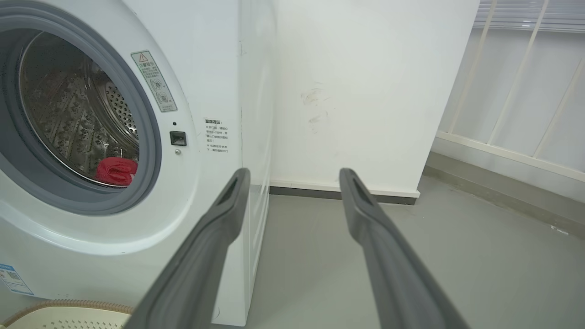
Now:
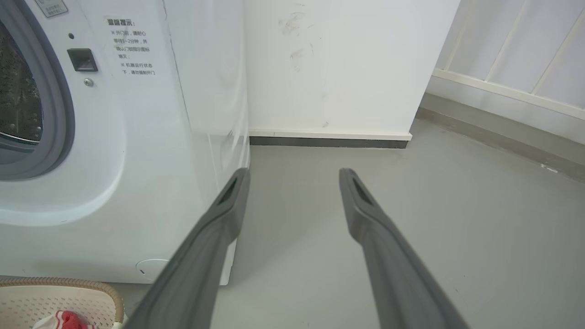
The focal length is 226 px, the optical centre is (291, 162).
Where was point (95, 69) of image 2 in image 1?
[184, 144]
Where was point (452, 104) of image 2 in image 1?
[459, 164]
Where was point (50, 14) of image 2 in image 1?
[164, 110]
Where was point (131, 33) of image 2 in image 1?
[218, 128]
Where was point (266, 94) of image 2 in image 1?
[287, 151]
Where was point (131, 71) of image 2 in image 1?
[212, 149]
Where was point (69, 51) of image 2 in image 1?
[170, 132]
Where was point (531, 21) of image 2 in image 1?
[526, 93]
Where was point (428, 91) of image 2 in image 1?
[434, 151]
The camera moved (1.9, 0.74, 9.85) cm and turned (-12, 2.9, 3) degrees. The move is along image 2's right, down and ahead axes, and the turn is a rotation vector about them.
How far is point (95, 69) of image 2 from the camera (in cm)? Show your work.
Match in image 1: (184, 144)
Lens distortion: too large to triangulate
Estimated depth ~ 22.2 cm
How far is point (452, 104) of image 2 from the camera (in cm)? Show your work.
Match in image 1: (459, 164)
Lens distortion: small
Without the rotation = (459, 164) rotated by (12, -2.9, -3) degrees = (444, 108)
Parallax in x = 444 - 452 = -8 px, too small to triangulate
Estimated depth ~ 130.7 cm
